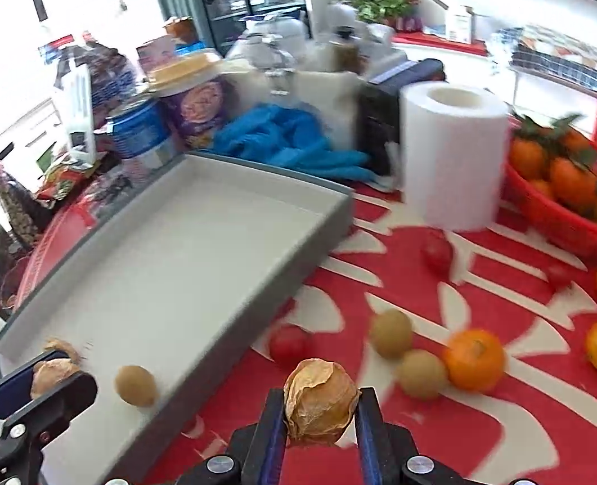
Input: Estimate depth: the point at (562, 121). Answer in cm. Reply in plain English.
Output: The point at (562, 121) appears at a camera distance of 21.0 cm.
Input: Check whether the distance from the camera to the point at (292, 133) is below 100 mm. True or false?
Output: False
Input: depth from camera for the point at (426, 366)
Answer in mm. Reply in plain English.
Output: The point at (426, 366) is at a depth of 157 mm.
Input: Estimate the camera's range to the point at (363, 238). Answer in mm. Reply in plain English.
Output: The point at (363, 238) is at a depth of 265 mm.
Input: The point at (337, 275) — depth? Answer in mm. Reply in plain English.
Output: The distance from the camera to the point at (337, 275) is 241 mm.
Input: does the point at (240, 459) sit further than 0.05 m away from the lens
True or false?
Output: True
